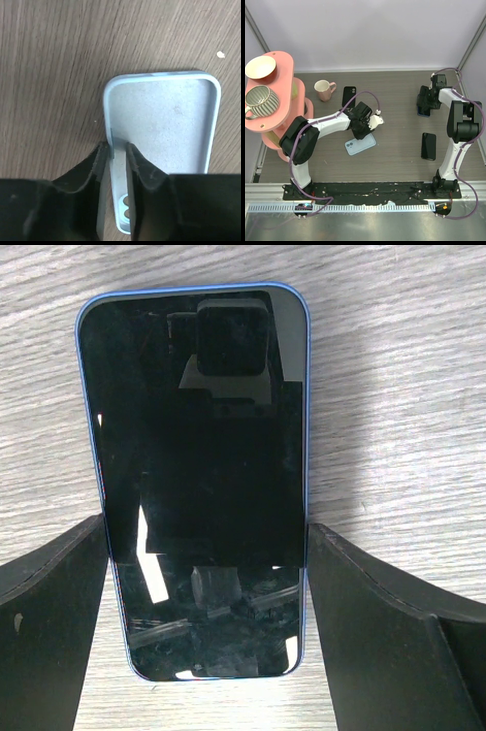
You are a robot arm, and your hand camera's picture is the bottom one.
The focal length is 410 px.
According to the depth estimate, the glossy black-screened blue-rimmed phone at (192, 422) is 5.1 inches from the camera.
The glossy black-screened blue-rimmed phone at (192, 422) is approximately 2.7 inches in width.
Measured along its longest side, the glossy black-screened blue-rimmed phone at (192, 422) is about 5.6 inches.
